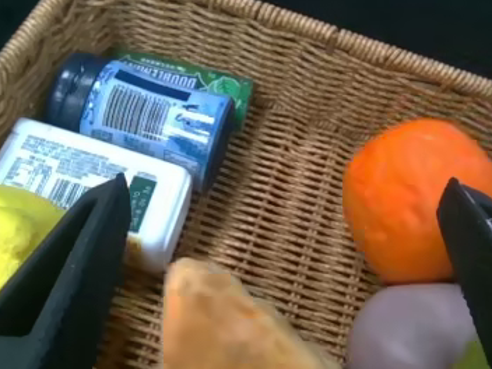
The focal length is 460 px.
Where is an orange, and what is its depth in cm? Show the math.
Pixel: (418, 200)
Edges: (362, 251), (481, 147)
Size in pixels = sqrt((481 - 362)^2 + (251 - 147)^2) = 158 px
True size ≈ 7.0 cm
Depth = focal length * true size / size in pixels = 460 * 7.0 / 158 = 20.4 cm
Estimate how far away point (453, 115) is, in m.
0.243
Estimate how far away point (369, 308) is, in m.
0.194
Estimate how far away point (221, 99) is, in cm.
20.9
